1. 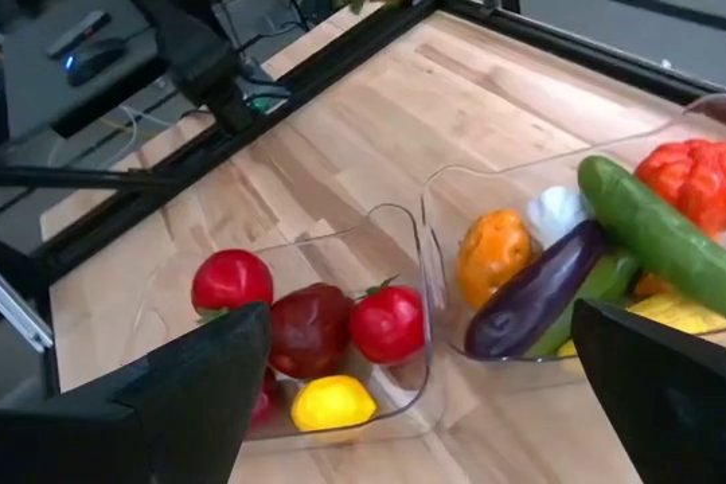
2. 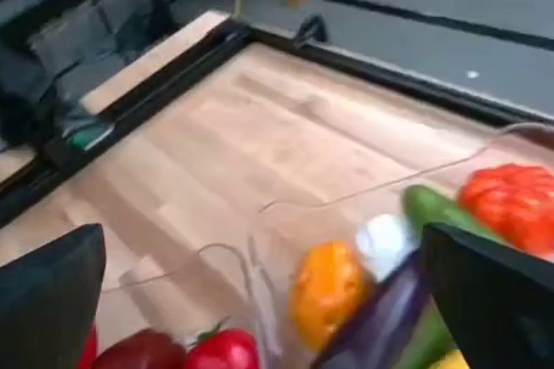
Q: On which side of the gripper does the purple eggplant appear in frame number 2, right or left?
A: right
